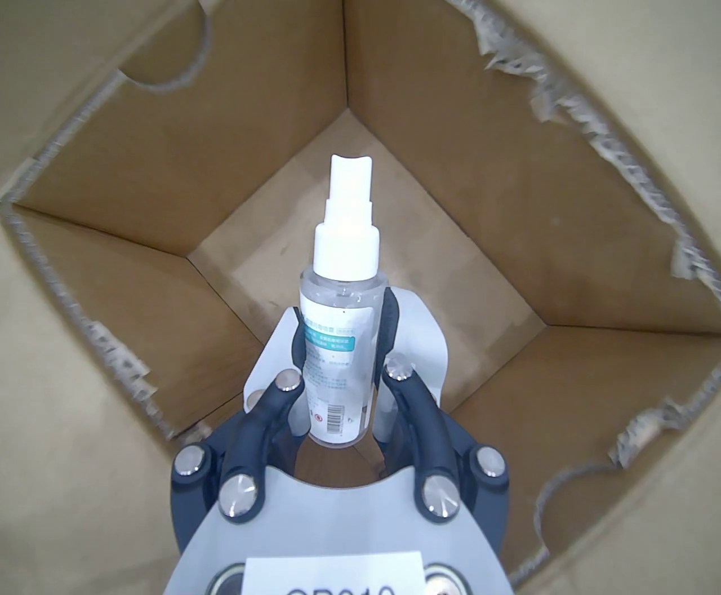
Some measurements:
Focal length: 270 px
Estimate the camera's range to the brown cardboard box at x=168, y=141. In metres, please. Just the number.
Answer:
0.162
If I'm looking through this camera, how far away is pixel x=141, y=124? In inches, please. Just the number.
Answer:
5.6
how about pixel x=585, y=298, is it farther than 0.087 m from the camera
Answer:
yep
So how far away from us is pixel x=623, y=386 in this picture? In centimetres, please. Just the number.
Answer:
14.8
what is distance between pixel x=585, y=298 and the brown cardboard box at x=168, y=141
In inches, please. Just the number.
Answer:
11.7
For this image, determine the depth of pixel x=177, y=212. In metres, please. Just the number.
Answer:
0.216
